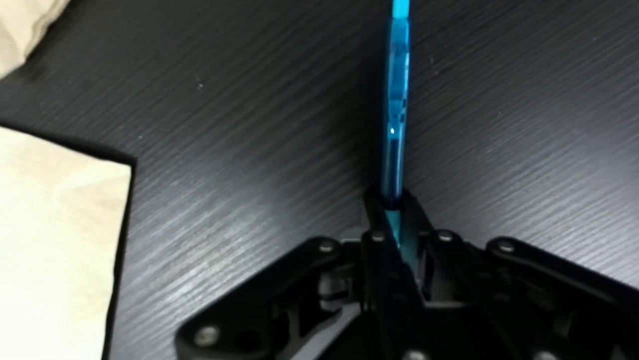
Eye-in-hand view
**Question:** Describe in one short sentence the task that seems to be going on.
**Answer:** A gripper seems to be picking up or placing a blue pen.

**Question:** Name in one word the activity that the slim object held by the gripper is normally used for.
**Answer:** Writing

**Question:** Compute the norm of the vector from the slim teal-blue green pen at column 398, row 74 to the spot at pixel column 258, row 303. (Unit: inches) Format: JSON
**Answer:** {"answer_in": 4.1}

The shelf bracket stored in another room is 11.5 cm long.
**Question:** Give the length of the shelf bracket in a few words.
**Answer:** 11.5 cm

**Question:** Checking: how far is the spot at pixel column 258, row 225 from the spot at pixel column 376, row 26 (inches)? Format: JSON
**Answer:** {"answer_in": 4.0}

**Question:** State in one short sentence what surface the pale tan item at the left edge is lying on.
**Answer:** The pale tan item is lying on a dark, streaked surface.

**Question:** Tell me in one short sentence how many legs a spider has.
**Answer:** A spider has eight legs.

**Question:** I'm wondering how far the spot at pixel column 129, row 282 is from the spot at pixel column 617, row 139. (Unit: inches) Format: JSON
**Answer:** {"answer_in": 9.4}

